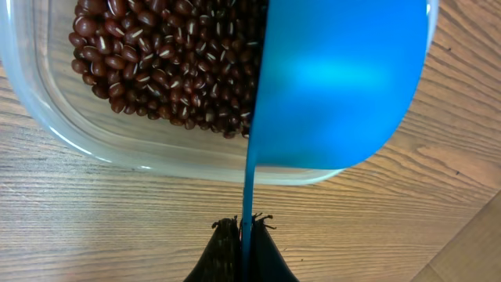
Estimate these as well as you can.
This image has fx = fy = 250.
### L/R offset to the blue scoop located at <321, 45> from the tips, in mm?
right 25

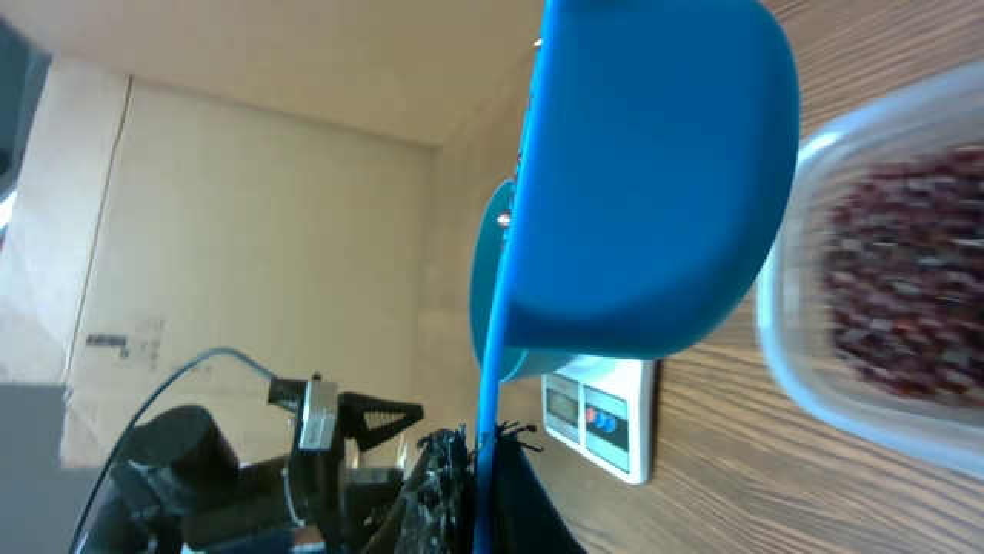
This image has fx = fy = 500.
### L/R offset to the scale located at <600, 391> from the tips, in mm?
right 89

